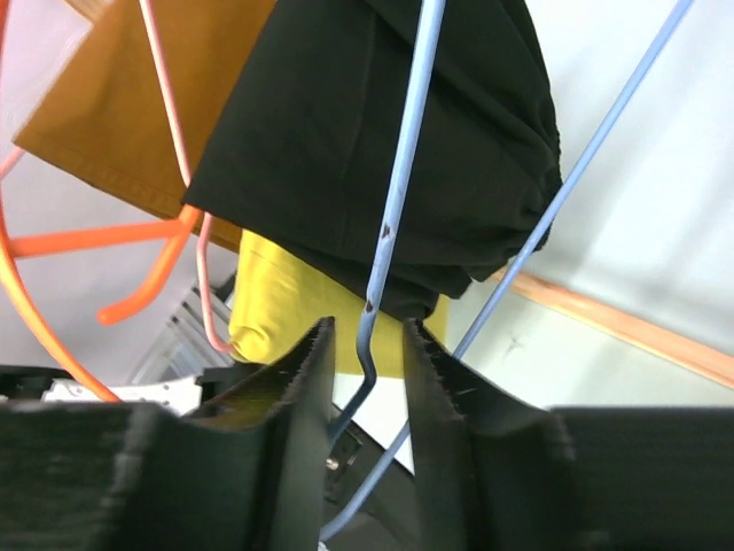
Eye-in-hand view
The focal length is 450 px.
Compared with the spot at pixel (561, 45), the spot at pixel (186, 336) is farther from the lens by 13.7 centimetres.
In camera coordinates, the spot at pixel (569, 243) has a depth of 48.7 centimetres.
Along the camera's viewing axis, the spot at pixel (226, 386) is 45.8 centimetres out.
